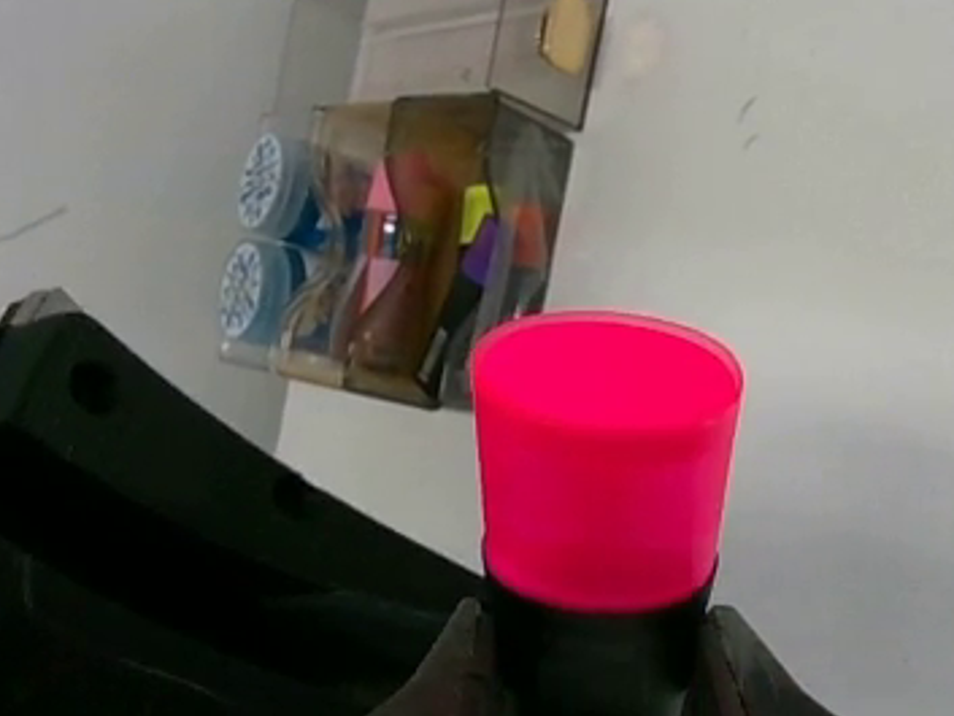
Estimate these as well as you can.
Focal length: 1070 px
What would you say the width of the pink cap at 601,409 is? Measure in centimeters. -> About 2.5 centimeters.
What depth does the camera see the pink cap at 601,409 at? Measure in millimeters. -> About 100 millimeters.
